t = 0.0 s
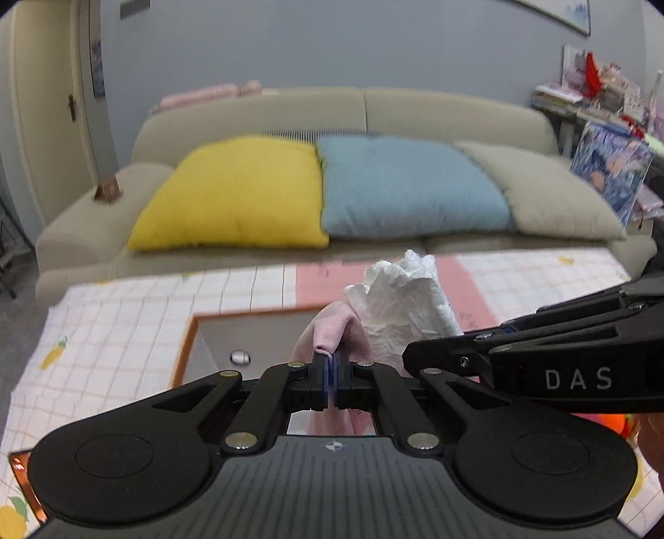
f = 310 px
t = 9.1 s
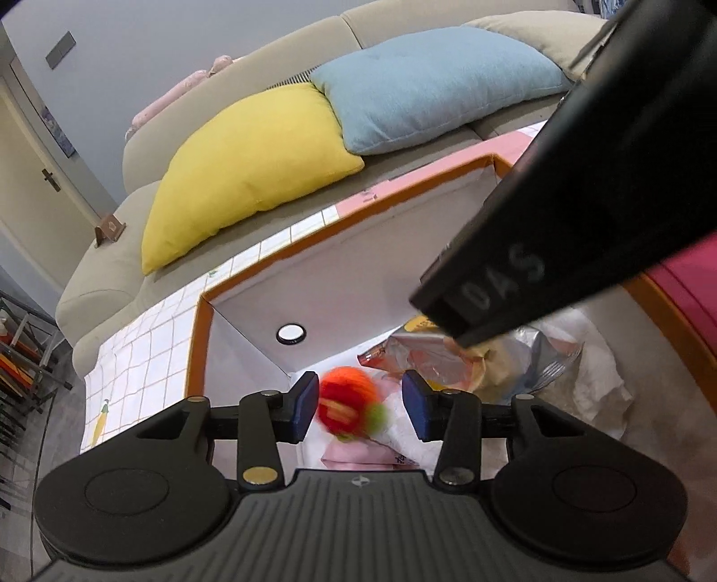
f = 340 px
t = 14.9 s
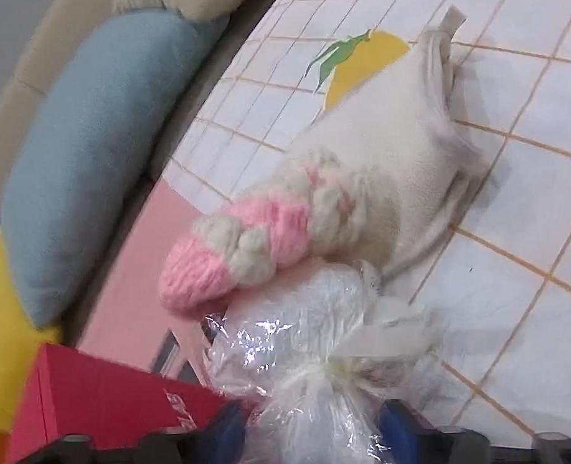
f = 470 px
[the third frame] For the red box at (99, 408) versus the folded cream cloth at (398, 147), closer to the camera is the red box.
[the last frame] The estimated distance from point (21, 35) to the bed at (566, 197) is 54.7 inches.
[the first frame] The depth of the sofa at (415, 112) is 42.6 inches.
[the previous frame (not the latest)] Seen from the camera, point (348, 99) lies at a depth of 18.3 inches.
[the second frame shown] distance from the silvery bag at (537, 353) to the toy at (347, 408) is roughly 4.3 inches
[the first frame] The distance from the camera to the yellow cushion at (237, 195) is 22.3 inches.
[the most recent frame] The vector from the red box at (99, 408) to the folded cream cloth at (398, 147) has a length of 6.0 inches.
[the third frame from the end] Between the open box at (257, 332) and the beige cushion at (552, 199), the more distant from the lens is the beige cushion.
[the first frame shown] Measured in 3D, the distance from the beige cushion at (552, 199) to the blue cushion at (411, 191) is 14.1 inches.
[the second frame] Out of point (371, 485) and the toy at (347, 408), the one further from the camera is the toy at (347, 408).
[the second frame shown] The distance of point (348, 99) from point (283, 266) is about 15.4 inches.
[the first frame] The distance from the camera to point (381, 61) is 43.1 inches.
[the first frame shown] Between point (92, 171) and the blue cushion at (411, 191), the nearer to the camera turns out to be the blue cushion at (411, 191).
